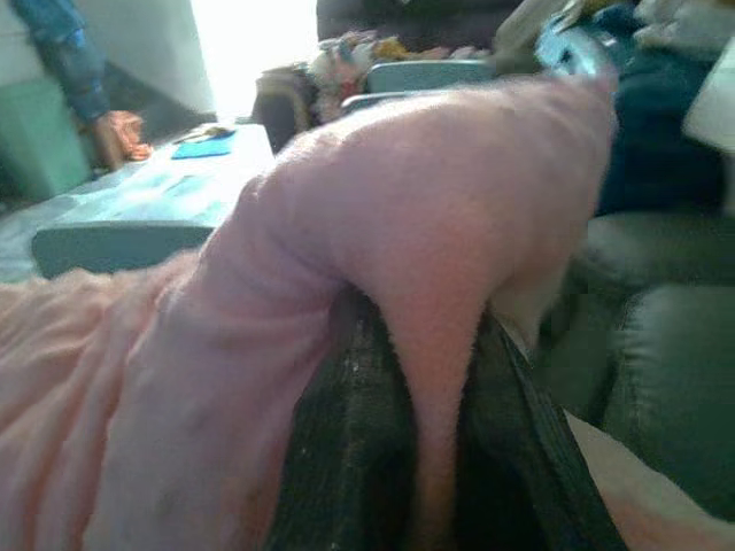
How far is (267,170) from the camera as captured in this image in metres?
0.103

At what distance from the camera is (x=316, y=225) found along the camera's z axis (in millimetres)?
85

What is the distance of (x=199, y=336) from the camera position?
0.338 ft

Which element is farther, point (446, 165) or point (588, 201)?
point (588, 201)

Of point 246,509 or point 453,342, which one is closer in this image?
point 453,342

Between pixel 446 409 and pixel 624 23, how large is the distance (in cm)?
113.0

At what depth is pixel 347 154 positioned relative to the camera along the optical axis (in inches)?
3.16

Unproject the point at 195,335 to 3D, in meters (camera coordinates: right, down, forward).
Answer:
(-0.038, 0.013, 0.103)

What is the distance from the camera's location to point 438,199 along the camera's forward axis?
7.0cm

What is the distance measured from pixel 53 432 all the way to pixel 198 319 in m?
0.054

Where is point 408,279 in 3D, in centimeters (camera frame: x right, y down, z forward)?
(0.6, 0.1, 6.8)

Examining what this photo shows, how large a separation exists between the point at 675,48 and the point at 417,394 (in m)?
0.977

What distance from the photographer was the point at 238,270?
10.4 centimetres

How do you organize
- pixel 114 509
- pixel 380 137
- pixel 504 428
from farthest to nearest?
pixel 114 509
pixel 380 137
pixel 504 428

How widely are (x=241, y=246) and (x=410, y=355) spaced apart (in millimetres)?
55

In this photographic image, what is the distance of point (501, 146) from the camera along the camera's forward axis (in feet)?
0.264

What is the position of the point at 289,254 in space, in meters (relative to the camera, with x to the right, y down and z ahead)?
(-0.016, -0.004, 0.096)

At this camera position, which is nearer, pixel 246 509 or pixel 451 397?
pixel 451 397

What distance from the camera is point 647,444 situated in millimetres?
456

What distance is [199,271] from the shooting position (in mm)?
113

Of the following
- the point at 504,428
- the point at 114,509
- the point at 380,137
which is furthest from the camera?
the point at 114,509
